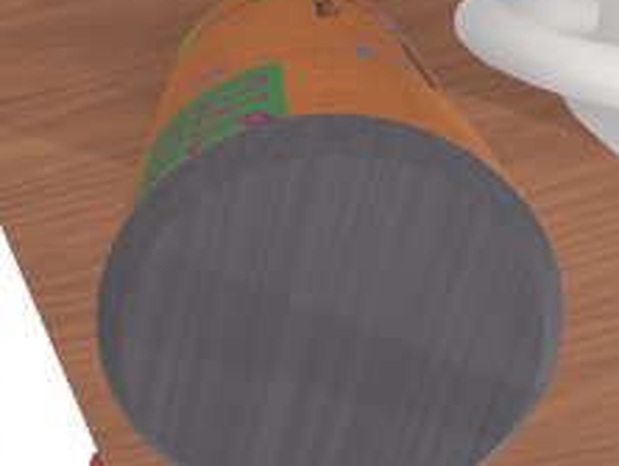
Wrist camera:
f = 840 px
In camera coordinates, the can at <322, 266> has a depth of 0.112 m.
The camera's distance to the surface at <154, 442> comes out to 0.125 m.
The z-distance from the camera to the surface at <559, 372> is 0.272 m.
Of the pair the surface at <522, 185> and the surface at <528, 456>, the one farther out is the surface at <528, 456>.
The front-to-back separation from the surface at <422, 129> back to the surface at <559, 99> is 0.124 m.
